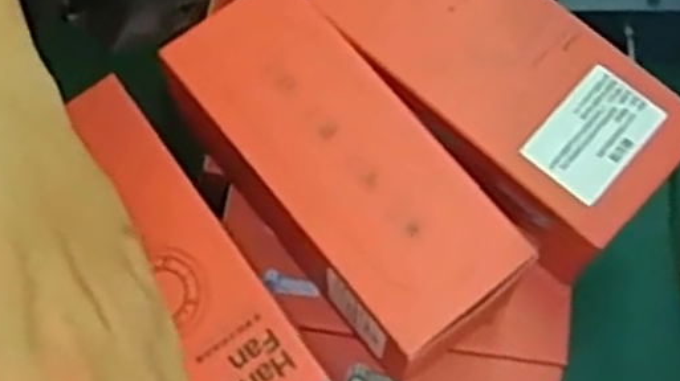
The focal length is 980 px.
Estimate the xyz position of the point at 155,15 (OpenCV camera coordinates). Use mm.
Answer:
(-50, -48, 267)

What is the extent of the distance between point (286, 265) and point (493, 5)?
0.168 meters

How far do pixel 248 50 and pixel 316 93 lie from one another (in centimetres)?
3.9

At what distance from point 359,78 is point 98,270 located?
0.232m

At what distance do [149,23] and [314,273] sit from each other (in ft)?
0.848

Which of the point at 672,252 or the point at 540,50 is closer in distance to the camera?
the point at 540,50

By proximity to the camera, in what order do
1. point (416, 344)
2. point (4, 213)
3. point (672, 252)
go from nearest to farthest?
1. point (4, 213)
2. point (416, 344)
3. point (672, 252)

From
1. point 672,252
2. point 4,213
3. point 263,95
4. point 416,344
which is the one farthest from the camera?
point 672,252

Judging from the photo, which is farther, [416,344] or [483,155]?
[483,155]

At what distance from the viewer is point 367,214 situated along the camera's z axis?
431mm

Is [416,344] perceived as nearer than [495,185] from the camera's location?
Yes

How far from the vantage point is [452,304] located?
41.4 centimetres

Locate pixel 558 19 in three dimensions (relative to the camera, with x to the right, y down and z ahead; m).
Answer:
(0.106, -0.083, 0.474)

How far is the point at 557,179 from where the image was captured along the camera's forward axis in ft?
1.462

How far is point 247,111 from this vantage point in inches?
17.77

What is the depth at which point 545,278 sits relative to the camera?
0.501m

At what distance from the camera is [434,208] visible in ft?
1.411

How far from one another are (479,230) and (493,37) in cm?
10.4

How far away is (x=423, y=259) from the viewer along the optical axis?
16.60 inches

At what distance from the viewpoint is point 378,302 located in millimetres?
420

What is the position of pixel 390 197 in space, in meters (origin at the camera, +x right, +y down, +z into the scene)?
(0.022, 0.003, 0.433)

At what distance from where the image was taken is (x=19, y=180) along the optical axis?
23.2 cm
